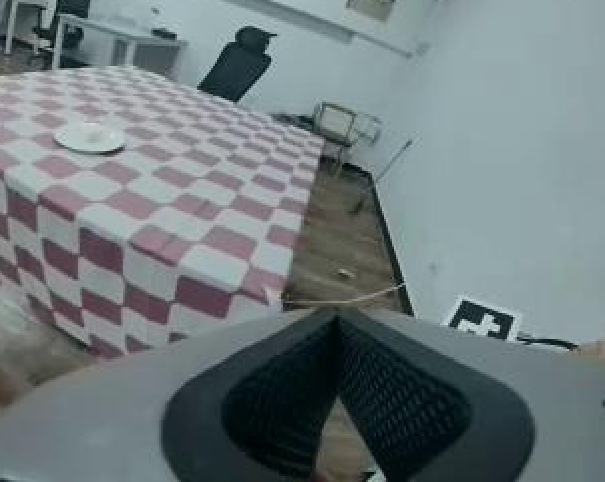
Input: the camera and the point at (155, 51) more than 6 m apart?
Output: No
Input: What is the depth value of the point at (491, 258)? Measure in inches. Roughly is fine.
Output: 44 in
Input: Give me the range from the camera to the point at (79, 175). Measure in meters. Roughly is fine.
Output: 0.48 m
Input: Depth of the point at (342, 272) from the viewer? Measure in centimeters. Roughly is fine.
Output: 182 cm
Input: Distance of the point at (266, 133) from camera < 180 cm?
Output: Yes
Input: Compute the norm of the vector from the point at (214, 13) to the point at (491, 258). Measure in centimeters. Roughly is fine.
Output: 328 cm
